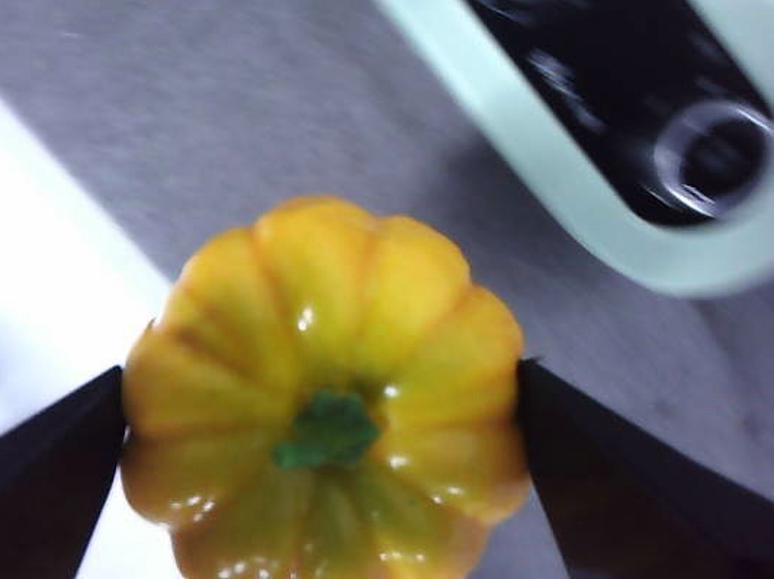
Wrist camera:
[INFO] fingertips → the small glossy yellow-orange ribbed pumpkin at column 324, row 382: 0.8 inches
